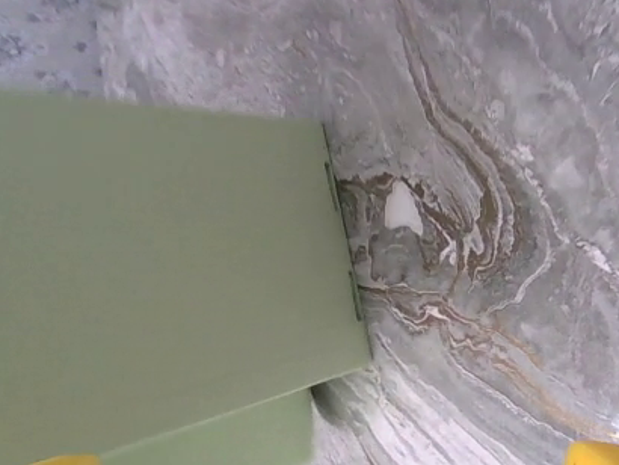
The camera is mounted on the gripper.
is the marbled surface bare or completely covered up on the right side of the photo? mostly bare
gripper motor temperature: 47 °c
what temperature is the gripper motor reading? the gripper motor is at 47 °c.
I want to know how far point [308, 424] is from the camera. I need it in cm. No need to be exact. Return JSON. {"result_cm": 27}
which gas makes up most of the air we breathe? nitrogen makes up most of the air, at about 78 percent.
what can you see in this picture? a green box-like object, a grey marbled surface with brown and white veins, and bits of yellow at the bottom edge.
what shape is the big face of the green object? it's roughly rectangular with straight edges.
